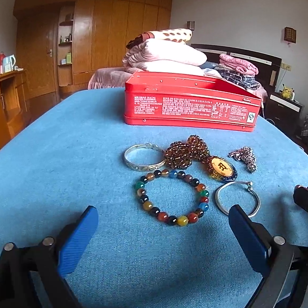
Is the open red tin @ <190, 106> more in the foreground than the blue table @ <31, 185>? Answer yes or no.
No.
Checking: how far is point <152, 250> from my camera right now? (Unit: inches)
3.8 inches.
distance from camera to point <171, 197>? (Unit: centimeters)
13.8 centimeters.
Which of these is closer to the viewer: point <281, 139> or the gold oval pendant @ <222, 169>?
The gold oval pendant @ <222, 169>.
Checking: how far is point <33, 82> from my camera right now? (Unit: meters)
2.644 meters.
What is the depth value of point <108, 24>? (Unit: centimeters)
248.2 centimeters.
